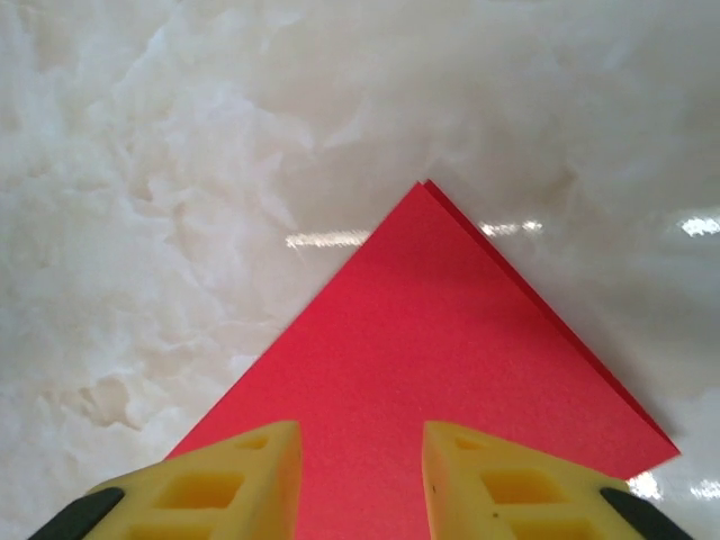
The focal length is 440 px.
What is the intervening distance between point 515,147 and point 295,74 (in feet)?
0.239

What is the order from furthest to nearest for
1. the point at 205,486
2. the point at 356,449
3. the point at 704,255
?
the point at 356,449 → the point at 704,255 → the point at 205,486

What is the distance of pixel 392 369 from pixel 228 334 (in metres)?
0.068

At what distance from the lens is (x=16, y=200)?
0.220 m

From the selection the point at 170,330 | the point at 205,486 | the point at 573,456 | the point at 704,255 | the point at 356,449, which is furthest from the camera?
the point at 170,330

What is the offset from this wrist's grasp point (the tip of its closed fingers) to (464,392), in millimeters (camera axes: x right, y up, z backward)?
(31, 0, -40)

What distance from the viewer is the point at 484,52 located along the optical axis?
4.54 inches

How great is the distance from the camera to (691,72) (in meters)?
0.098

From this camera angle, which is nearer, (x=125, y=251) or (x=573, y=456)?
(x=573, y=456)

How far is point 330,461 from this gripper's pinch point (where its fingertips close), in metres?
0.075

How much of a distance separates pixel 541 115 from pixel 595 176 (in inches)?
0.80

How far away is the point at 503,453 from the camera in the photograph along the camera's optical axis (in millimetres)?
74

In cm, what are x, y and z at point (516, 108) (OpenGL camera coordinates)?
(4.1, 4.3, -11.4)

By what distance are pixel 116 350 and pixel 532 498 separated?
0.194 meters

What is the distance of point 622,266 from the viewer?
4.32 inches

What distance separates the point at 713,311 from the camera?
0.103 metres

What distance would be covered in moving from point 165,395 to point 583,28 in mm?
200

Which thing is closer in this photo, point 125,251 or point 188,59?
point 188,59

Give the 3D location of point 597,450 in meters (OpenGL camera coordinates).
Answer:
(0.064, -0.048, -0.119)

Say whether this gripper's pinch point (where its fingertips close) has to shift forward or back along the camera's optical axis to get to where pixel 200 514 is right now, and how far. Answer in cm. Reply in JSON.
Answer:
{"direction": "back", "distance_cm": 3.5}

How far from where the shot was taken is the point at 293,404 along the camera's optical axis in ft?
0.534

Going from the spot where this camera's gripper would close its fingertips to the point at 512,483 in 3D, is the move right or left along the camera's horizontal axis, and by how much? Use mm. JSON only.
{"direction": "right", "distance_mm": 24}

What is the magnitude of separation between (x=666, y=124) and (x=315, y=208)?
0.097 m

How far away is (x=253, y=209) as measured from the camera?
0.156 m

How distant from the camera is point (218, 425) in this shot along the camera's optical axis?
18.2cm

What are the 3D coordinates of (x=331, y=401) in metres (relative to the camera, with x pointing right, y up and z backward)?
(-0.010, -0.044, -0.155)

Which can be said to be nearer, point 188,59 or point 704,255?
point 704,255
